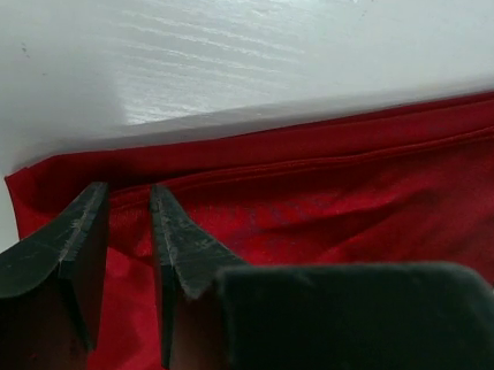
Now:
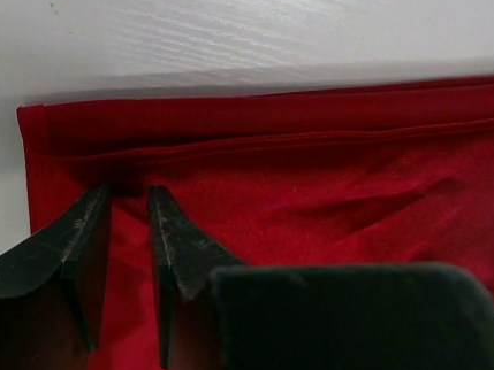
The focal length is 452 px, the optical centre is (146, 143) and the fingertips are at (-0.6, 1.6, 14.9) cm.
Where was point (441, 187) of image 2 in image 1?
[420, 199]
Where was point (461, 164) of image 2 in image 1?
[437, 177]
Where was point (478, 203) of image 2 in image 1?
[457, 211]
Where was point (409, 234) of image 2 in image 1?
[390, 244]
